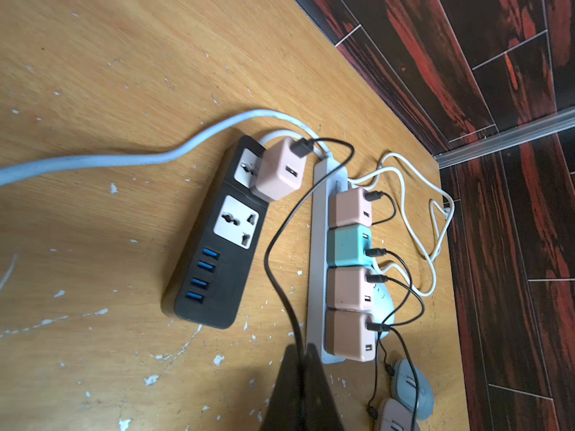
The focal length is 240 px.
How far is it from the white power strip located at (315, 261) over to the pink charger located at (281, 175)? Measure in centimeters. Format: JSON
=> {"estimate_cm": 13.2}
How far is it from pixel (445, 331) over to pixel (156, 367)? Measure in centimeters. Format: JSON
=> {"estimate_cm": 59.4}
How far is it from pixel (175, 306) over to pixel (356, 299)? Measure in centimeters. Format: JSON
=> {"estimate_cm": 16.0}
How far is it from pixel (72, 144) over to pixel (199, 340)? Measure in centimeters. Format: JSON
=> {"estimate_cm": 16.2}
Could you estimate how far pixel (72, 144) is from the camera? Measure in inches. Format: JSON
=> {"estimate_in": 6.7}
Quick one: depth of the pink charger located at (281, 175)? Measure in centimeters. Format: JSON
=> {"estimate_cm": 18.6}
